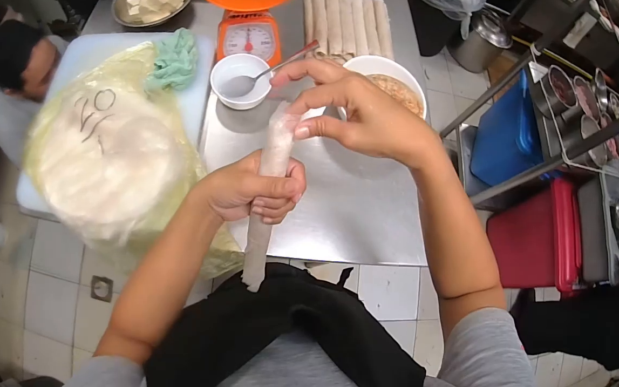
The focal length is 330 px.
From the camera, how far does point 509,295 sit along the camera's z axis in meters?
1.45

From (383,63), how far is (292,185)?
1.306 ft

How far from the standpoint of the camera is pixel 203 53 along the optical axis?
0.57 meters

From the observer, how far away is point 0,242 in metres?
1.07

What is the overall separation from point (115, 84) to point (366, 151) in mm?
478

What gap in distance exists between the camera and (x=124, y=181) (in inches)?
17.34

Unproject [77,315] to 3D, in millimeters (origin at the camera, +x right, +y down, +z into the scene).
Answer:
(-1010, 575, 1141)

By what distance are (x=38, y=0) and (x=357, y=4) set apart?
4.736 ft

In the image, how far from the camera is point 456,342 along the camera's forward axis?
279 millimetres

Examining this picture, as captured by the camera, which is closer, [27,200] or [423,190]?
[423,190]

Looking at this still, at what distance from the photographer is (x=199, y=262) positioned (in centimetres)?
34.7

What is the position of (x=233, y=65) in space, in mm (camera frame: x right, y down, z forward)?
(-130, -228, 546)

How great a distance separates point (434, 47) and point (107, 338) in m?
2.15

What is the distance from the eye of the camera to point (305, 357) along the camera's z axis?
0.28 metres

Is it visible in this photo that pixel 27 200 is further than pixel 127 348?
Yes

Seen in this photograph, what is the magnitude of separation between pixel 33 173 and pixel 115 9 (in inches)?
16.13

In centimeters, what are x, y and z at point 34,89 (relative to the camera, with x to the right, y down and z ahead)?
(-61.5, -23.5, 53.0)

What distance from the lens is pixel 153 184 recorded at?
17.66 inches

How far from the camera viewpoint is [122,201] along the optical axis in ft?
1.45

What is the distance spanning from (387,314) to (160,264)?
4.163ft
